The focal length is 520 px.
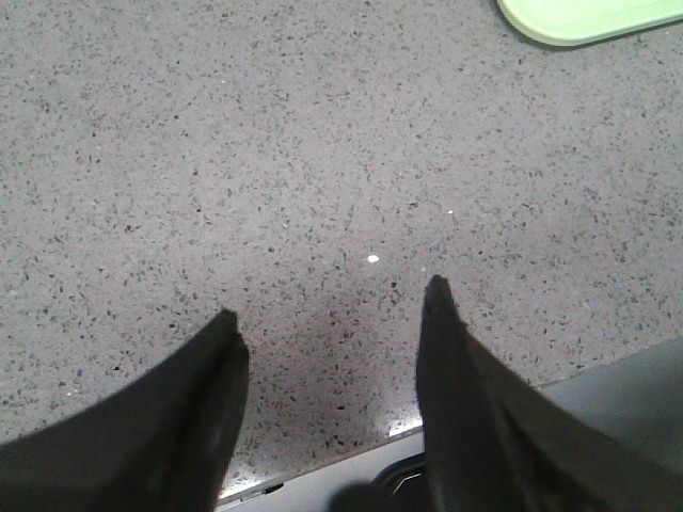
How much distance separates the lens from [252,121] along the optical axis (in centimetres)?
26.8

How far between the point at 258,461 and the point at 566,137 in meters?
0.21

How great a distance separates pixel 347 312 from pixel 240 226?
0.214ft

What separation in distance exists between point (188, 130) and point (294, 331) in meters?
0.12

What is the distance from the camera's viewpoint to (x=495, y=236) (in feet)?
0.83

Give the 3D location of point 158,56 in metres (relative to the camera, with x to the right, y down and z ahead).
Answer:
(-0.097, -0.093, 0.279)

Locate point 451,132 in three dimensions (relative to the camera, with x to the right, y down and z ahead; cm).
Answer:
(5.6, -5.1, 26.9)

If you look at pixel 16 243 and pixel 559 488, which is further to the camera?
pixel 16 243

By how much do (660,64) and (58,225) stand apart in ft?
1.05

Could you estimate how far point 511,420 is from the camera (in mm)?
78

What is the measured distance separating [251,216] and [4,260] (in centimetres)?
11.3

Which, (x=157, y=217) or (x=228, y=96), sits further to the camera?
(x=228, y=96)

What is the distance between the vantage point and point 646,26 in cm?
28.8

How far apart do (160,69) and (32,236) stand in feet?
0.34

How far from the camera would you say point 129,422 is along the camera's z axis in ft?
0.24

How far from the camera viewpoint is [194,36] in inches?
11.15

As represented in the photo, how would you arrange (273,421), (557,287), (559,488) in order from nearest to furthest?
1. (559,488)
2. (273,421)
3. (557,287)

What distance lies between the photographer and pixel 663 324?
0.24m

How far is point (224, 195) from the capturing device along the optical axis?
0.26 m

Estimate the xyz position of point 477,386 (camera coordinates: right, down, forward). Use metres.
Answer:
(0.023, 0.026, 0.088)

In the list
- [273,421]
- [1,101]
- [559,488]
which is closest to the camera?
[559,488]

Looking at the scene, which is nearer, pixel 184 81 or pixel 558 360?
pixel 558 360

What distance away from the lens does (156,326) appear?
235 millimetres
